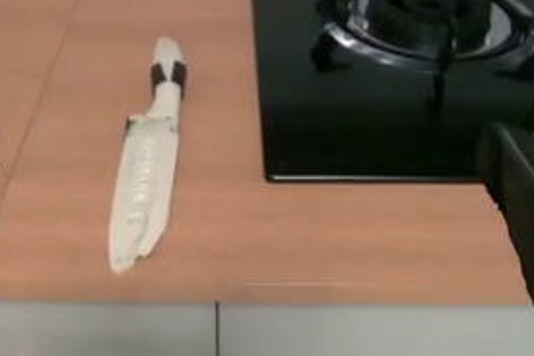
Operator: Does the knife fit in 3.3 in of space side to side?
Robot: Yes.
